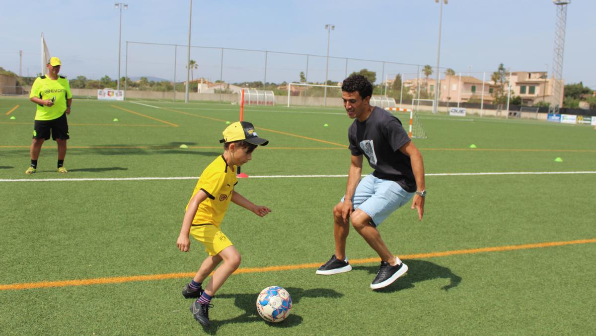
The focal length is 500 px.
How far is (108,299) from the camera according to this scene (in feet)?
12.9

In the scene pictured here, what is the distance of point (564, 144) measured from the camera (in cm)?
2011

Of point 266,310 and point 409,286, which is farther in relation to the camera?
point 409,286

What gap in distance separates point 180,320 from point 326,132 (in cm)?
1795

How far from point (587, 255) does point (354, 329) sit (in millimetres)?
3474

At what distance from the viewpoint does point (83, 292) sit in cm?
405

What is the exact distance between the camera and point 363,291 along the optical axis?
4.39 meters

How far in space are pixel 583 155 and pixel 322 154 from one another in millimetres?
9170

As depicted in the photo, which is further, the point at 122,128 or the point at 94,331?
the point at 122,128

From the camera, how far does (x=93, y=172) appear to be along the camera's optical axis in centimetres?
920

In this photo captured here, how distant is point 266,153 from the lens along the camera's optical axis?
43.1 feet

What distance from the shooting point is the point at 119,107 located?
35281mm

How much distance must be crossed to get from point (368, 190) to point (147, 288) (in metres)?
2.12

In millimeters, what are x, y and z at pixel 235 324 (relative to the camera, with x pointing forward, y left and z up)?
(3686, 463, -1160)

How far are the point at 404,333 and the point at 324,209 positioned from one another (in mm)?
3693

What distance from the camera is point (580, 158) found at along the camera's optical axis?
1541cm

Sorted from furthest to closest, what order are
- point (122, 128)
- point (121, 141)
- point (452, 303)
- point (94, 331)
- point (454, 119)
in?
1. point (454, 119)
2. point (122, 128)
3. point (121, 141)
4. point (452, 303)
5. point (94, 331)

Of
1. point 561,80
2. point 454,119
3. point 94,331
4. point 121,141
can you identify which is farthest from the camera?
point 561,80

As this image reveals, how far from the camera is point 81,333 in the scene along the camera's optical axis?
11.2ft

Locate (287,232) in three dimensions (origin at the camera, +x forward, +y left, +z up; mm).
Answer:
(5992, 129, -781)

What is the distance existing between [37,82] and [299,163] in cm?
565

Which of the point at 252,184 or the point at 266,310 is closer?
the point at 266,310

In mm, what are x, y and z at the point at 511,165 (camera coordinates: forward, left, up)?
(12781, -5501, 77)
